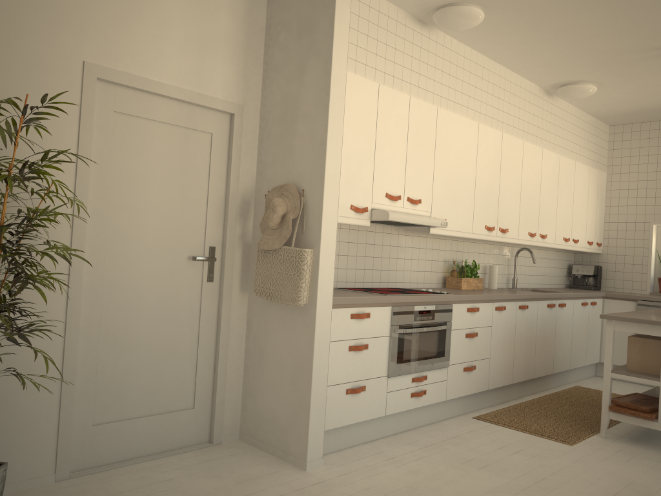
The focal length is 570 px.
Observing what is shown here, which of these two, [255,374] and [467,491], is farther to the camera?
[255,374]

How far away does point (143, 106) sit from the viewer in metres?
3.03

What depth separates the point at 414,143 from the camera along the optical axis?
4123mm

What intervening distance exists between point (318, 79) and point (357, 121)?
57 cm

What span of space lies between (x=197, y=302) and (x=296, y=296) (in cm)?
62

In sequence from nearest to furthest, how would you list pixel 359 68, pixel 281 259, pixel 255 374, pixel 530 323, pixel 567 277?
pixel 281 259
pixel 255 374
pixel 359 68
pixel 530 323
pixel 567 277

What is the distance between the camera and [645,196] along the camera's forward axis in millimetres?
6532

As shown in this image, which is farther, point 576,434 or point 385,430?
point 576,434

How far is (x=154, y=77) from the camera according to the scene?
9.97 feet

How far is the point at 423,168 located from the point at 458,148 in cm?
50

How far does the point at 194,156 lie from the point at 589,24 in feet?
9.53

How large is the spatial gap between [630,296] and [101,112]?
549 cm

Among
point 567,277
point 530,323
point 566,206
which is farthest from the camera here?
point 567,277

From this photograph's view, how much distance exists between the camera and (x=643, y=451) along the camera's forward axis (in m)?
3.79

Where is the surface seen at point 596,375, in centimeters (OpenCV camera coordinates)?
(294, 145, 631)

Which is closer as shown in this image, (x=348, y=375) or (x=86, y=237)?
(x=86, y=237)

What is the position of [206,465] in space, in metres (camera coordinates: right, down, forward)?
(-0.66, 1.19, 3.07)

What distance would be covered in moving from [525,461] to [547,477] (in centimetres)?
24

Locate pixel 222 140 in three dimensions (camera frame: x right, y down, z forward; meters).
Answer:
(-0.64, -0.61, 3.39)

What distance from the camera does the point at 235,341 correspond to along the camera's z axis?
11.4 feet

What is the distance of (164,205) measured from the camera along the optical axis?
3144 millimetres

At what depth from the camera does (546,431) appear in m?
4.05

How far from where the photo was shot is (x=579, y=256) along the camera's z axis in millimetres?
7013
